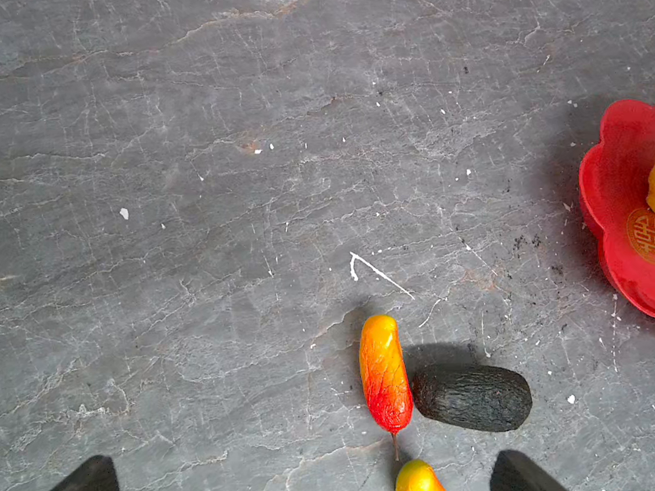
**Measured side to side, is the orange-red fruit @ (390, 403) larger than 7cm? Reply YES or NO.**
NO

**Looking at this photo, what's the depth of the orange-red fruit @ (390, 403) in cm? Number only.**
29.4

